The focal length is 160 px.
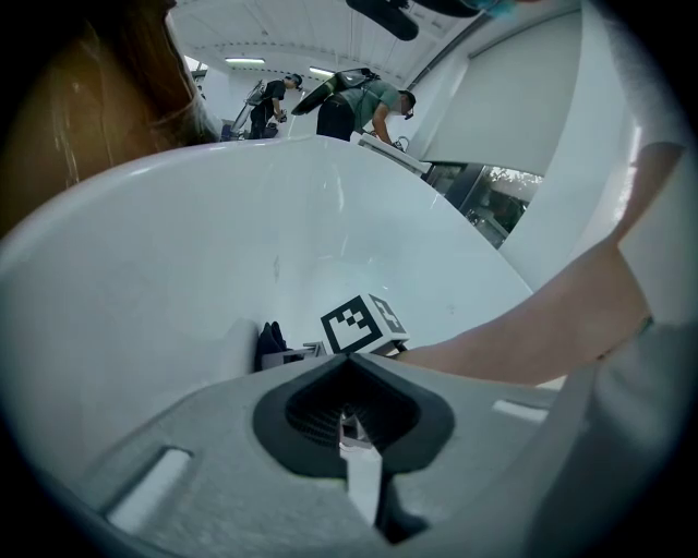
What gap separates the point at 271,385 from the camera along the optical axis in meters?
0.065

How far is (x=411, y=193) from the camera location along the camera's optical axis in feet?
2.468

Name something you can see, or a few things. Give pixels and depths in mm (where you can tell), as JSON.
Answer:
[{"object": "cloth", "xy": [268, 340], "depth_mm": 227}, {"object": "tub wall", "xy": [208, 251]}]

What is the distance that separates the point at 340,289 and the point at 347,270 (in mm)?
120

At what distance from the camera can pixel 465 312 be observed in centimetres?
43.4

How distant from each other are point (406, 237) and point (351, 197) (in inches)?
12.68

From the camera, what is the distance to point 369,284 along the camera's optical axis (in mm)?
759

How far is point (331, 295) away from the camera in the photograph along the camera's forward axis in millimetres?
651

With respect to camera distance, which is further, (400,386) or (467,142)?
(467,142)

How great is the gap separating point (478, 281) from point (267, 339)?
0.559 m

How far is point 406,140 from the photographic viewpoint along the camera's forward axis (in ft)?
3.999

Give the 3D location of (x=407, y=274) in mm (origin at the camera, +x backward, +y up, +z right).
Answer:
(-708, 10, 256)

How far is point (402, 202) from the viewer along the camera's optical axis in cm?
75.9

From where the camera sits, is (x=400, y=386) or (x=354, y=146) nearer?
(x=400, y=386)

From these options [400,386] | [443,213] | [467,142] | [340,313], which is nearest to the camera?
[400,386]

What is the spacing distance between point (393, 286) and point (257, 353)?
622 millimetres

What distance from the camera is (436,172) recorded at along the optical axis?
148.0 cm

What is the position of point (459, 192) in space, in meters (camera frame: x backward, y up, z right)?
(-1.029, 0.637, 0.832)
